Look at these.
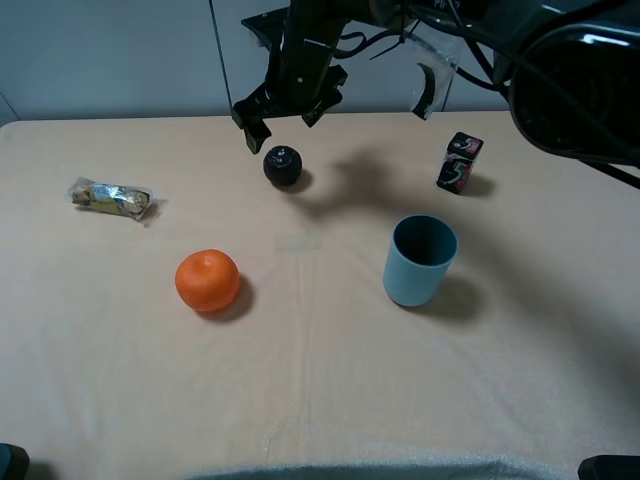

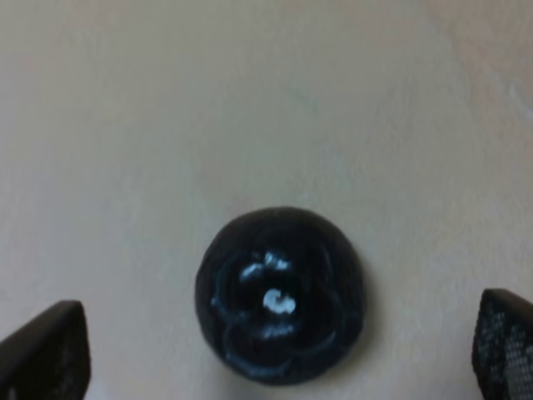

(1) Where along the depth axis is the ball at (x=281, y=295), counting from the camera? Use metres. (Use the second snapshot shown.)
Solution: about 0.152m
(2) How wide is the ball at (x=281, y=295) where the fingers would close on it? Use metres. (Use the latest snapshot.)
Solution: about 0.054m
